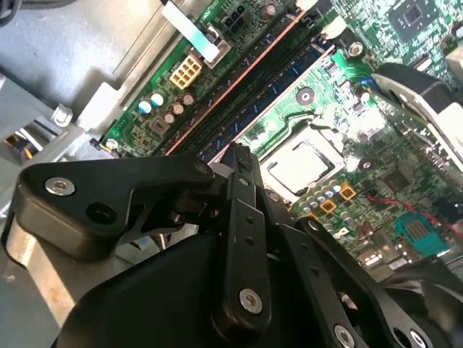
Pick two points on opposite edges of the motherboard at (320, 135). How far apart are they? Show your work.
True span ≈ 20.3 cm
Edges: (105, 135), (450, 135)
Span in the image = 450 − 105 = 345 px
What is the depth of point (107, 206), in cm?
7.1
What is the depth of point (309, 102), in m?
0.189
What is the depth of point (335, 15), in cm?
16.2
